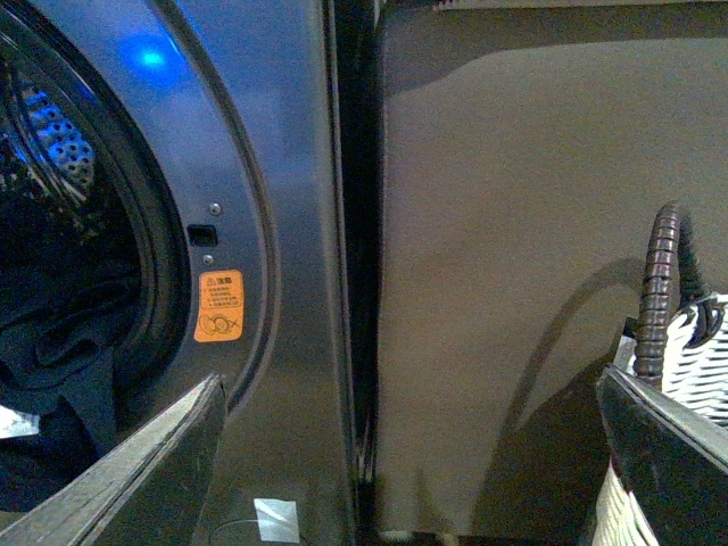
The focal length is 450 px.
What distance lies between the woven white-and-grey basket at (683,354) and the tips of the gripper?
It's 278 mm.
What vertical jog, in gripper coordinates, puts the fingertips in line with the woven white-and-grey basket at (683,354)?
Move 120 mm down.
